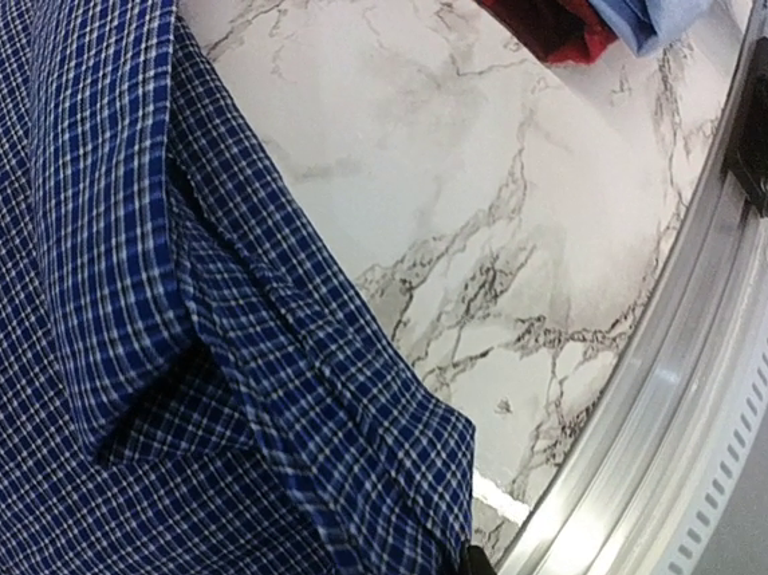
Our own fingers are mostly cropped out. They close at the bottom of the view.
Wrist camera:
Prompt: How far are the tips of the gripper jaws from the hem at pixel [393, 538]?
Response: 14mm away.

